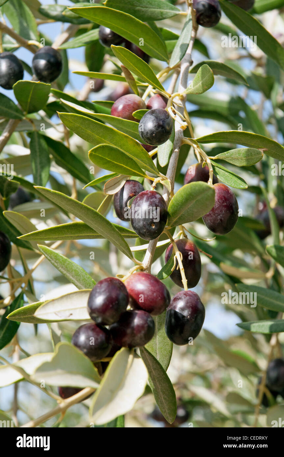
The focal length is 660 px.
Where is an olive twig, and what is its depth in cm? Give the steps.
Position in the image: (179, 259)
Edge pixels: (167, 230), (187, 289)
Apparent size = √((187 − 167)² + (289 − 230)²) = 62 px
True size ≈ 2.5 cm
Depth = focal length × true size ÷ apparent size = 660 × 2.5 ÷ 62 = 26.6 cm
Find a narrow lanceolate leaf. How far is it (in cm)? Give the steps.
Position in the image: (73, 232)
Edge pixels: (20, 237), (134, 231)
Apparent size = √((134 − 20)² + (237 − 231)²) = 114 px
True size ≈ 4.6 cm
Depth = focal length × true size ÷ apparent size = 660 × 4.6 ÷ 114 = 26.6 cm
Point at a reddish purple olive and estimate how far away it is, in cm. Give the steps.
Position in the image: (184, 317)
Edge pixels: (178, 344), (191, 290)
Apparent size = √((191 − 178)² + (344 − 290)²) = 56 px
True size ≈ 2.2 cm
Depth = focal length × true size ÷ apparent size = 660 × 2.2 ÷ 56 = 25.9 cm
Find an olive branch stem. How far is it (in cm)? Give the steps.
Position in the image: (178, 132)
Edge pixels: (150, 270), (192, 9)
Apparent size = √((192 − 150)² + (270 − 9)²) = 264 px
True size ≈ 11.6 cm
Depth = focal length × true size ÷ apparent size = 660 × 11.6 ÷ 264 = 29.0 cm
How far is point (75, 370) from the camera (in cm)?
21.7
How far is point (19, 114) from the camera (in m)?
0.371
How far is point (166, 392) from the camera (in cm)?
26.4
